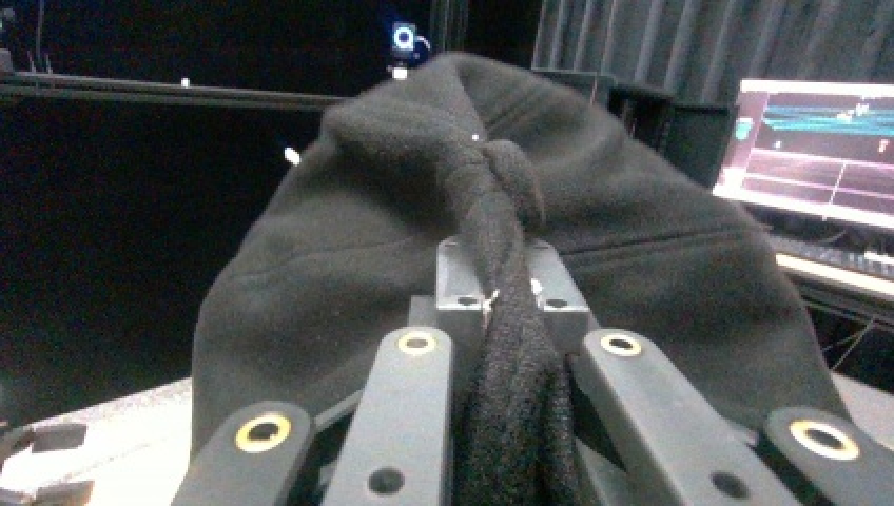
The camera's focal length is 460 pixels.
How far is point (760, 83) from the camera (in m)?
1.342
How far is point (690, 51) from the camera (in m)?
1.831
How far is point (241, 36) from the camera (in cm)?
114.4
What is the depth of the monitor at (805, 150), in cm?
126.9
